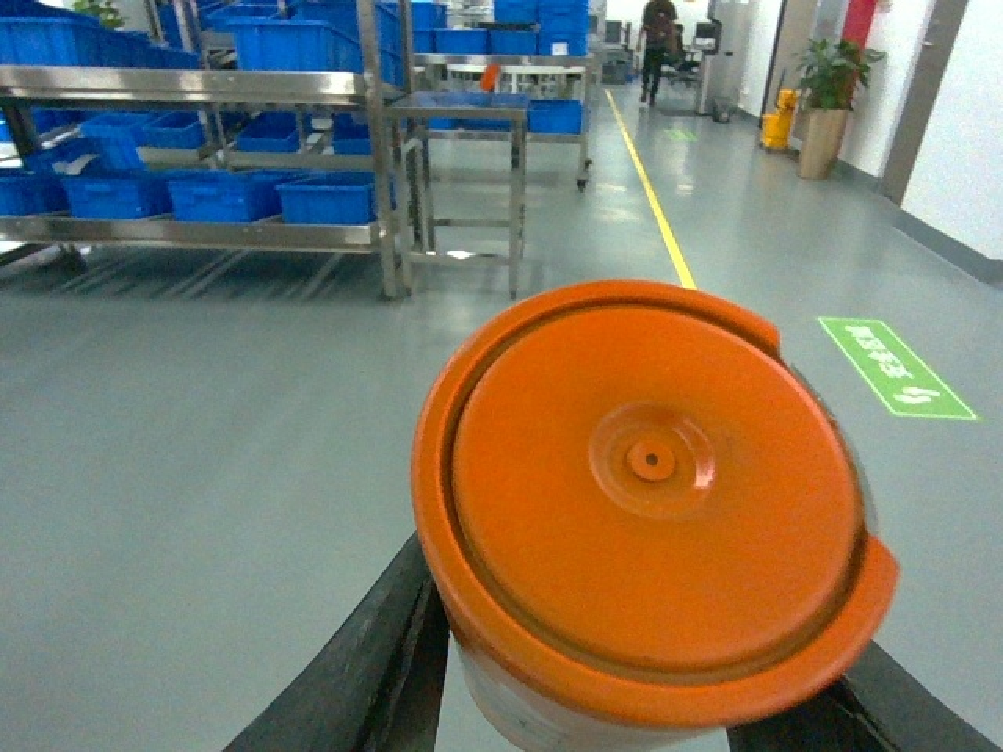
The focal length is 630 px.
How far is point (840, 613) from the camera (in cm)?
6.3
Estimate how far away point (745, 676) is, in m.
0.06
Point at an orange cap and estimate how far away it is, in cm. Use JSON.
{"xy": [638, 505], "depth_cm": 6.5}
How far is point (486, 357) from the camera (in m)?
0.07
